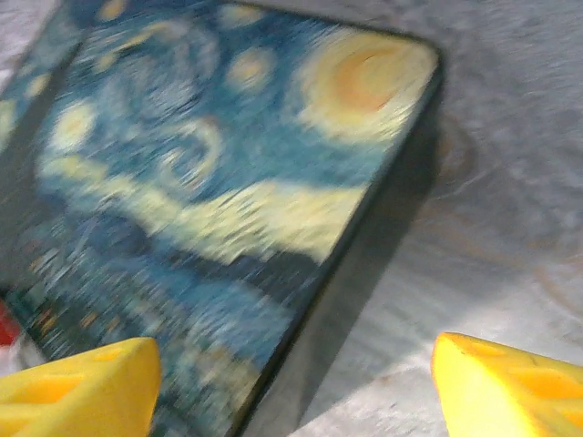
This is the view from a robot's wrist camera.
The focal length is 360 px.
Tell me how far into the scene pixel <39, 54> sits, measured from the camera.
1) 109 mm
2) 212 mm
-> 2) 212 mm
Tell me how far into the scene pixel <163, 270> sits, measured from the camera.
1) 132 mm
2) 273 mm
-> 1) 132 mm
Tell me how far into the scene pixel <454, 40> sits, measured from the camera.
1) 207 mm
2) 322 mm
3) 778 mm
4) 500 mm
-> 1) 207 mm
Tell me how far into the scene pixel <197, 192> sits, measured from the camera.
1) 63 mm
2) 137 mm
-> 2) 137 mm
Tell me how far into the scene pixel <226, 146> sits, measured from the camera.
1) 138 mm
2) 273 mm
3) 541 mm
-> 1) 138 mm
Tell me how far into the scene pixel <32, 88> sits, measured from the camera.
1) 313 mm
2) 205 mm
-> 2) 205 mm
